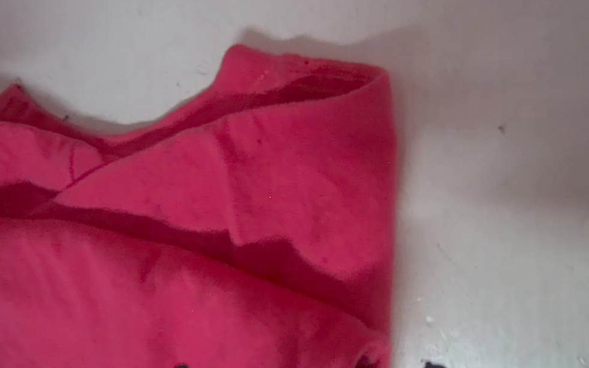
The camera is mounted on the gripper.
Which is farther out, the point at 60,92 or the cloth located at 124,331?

Probably the point at 60,92.

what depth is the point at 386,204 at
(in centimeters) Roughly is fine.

Depth: 14cm.

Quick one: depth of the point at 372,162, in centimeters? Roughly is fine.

Depth: 14cm.

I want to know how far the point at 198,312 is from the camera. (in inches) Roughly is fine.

Estimated at 6in.

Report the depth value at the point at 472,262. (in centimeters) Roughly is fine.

The camera is 14cm from the point at 472,262.

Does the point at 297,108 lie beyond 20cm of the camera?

no

